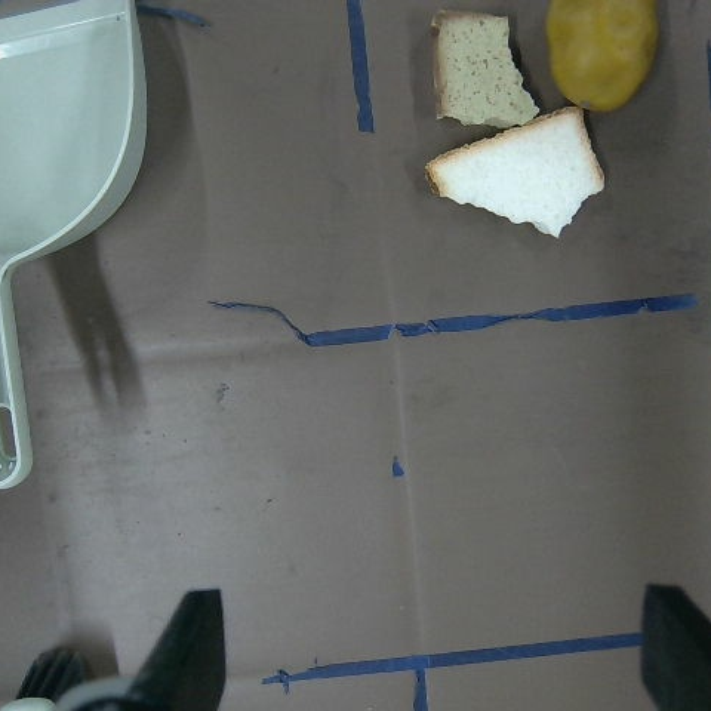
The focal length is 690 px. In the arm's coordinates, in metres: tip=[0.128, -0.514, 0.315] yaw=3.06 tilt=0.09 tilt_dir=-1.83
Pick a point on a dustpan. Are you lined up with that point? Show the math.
Dustpan: at (25, 104)
Spot straight below the gripper: (391, 426)
Gap right in the picture: about -0.237 m
Gap up in the picture: about 0.221 m
Picture right, in the arm's axes = (cos(yaw), sin(yaw)) = (cos(3.06), sin(3.06)) = (-0.997, 0.082)
Picture up, in the arm's axes = (-sin(yaw), cos(yaw)) = (-0.082, -0.997)
Move = gap right * picture right + gap up * picture up = -0.237 * (-0.997, 0.082) + 0.221 * (-0.082, -0.997) = (0.218, -0.240) m
Target = tip + move = (0.128, -0.514) + (0.218, -0.240) = (0.346, -0.754) m
Distance to move = sqrt(0.218^2 + (-0.240)^2) = 0.324 m
Lined up (within 0.02 m)? 0.324 >= 0.02, so no
